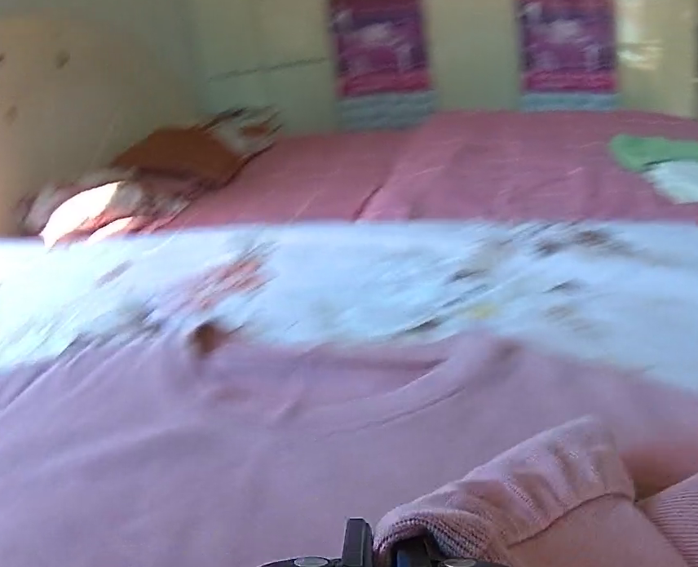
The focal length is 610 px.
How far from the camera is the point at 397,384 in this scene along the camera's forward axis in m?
0.32

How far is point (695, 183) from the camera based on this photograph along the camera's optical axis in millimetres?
1147

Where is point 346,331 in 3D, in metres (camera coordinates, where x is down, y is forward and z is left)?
(0.030, 0.382, 0.002)

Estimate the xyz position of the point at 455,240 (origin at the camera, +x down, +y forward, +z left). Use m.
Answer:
(-0.034, 0.465, -0.081)

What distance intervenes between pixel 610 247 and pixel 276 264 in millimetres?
256

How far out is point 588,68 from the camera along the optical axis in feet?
7.35

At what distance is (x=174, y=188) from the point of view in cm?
170.3

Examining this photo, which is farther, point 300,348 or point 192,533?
point 300,348

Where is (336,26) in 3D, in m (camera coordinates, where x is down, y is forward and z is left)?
(-1.087, 2.406, 0.063)

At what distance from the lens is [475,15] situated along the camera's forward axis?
7.400 feet

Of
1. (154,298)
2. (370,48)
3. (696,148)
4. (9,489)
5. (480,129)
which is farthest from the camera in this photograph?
(370,48)

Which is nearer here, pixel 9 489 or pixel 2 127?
pixel 9 489

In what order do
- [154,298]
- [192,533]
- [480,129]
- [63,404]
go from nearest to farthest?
[192,533] → [63,404] → [154,298] → [480,129]

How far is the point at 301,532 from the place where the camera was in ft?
0.80

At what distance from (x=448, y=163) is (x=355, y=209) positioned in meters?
0.26

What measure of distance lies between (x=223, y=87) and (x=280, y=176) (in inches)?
42.95

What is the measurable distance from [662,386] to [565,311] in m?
0.09

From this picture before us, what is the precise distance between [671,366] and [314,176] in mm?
1478

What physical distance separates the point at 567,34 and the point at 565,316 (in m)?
2.24

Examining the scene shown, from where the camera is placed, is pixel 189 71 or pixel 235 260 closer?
pixel 235 260

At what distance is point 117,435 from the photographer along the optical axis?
32.1 cm

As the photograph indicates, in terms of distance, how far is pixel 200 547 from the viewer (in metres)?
0.24

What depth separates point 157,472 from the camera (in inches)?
11.40
